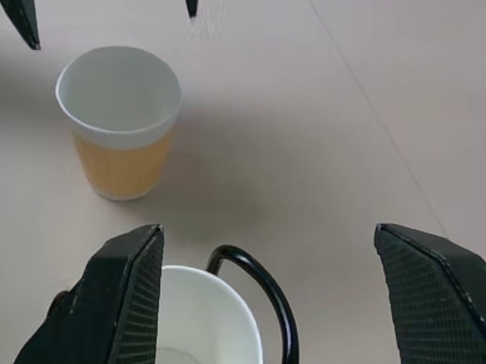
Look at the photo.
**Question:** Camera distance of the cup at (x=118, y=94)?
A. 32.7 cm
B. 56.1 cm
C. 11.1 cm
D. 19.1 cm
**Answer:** A.

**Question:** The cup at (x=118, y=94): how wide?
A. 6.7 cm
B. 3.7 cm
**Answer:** A.

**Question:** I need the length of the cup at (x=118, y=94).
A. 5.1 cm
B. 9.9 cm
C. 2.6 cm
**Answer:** B.

